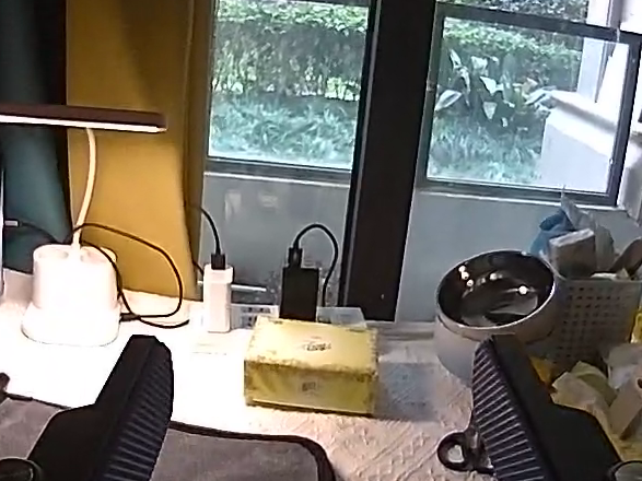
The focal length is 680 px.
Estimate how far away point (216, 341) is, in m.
0.670
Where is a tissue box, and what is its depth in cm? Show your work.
Pixel: (298, 364)
Opposite edges: (244, 358), (378, 373)
Apparent span = sqrt((378 - 244)**2 + (373 - 358)**2) = 135 px
True span ~ 11.9 cm
Distance = focal length * true span / apparent span = 680 * 11.9 / 135 = 59.9 cm
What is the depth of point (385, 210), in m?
0.832
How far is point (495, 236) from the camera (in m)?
2.424
